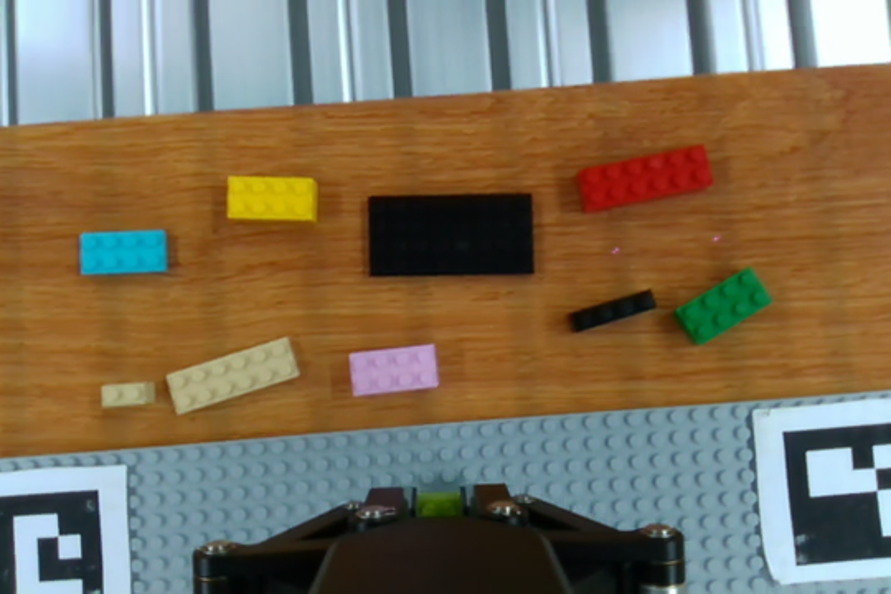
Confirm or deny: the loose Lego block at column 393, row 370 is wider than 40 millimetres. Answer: no
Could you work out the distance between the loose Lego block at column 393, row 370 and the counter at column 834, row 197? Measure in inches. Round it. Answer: Estimated: 7 inches.
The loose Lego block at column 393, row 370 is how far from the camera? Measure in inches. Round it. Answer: I'd estimate 11 inches.
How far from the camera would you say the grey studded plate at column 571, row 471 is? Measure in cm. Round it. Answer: I'd estimate 28 centimetres.
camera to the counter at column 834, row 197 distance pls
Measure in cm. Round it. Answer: That's 29 centimetres.
